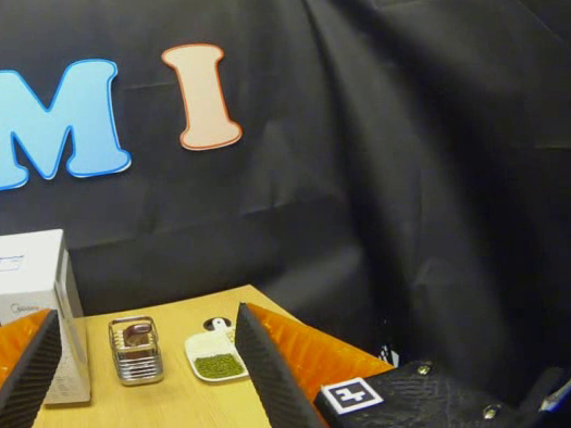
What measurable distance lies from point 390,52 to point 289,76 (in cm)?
30.3

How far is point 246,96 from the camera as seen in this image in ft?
2.800

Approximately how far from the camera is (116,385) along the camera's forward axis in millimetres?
433

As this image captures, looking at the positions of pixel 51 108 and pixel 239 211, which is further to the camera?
pixel 239 211

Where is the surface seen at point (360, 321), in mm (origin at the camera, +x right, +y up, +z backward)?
(241, -346, -976)

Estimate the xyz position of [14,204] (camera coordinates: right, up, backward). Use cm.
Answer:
(-55.5, 0.6, -56.9)

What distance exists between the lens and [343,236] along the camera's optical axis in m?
0.968

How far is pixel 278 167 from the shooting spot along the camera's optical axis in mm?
912

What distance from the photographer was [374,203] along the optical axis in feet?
2.813

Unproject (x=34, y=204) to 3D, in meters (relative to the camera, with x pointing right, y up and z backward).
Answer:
(-0.519, 0.009, -0.595)

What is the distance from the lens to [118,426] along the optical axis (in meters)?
0.346

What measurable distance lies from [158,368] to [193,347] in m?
0.096

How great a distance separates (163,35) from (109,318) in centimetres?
77.9

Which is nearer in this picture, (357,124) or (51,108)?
(51,108)

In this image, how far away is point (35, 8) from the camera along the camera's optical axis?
52.6 cm

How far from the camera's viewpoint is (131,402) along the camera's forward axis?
1.306 ft

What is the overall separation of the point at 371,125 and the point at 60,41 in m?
0.780

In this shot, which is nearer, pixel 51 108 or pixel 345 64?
pixel 51 108

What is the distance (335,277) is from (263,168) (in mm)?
385

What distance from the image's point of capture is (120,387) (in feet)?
1.407

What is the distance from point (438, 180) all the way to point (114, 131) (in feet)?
2.405
